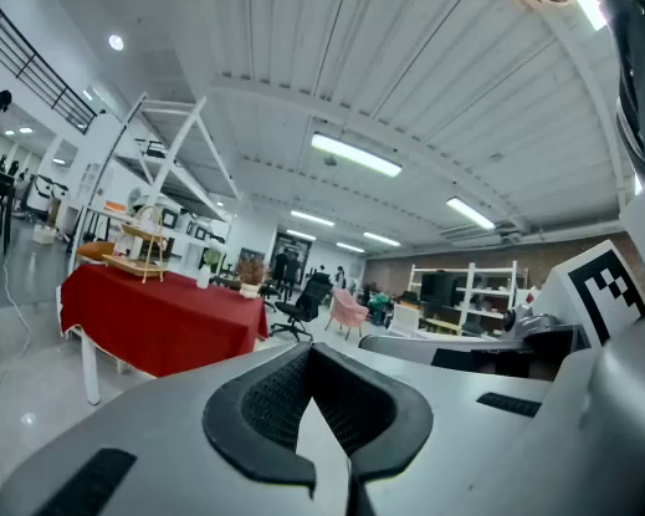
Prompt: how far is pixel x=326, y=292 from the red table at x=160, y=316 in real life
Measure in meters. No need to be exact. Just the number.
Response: 2.4

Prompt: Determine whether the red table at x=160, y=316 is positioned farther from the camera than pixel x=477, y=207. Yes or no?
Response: No

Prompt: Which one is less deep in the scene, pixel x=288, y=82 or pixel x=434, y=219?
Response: pixel x=288, y=82

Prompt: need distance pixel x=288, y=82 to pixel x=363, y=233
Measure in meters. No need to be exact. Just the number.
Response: 4.1

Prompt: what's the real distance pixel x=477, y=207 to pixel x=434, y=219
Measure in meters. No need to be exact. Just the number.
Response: 1.3

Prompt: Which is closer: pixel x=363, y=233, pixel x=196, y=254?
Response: pixel x=196, y=254

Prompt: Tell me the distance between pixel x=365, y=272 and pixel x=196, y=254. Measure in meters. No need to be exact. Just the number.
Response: 4.7

